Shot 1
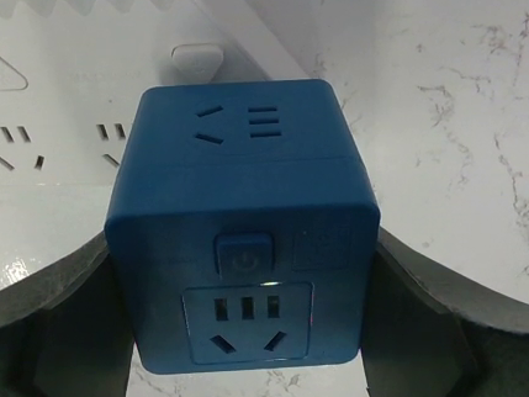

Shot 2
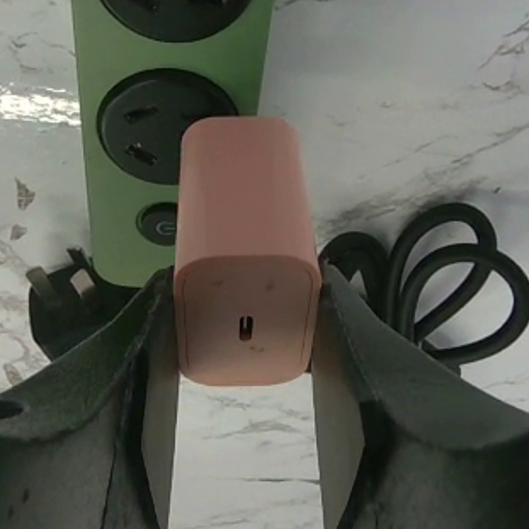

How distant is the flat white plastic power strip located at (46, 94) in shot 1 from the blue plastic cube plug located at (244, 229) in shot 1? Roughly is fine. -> That's roughly 10 centimeters.
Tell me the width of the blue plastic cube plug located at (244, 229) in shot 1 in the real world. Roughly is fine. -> roughly 6 centimeters
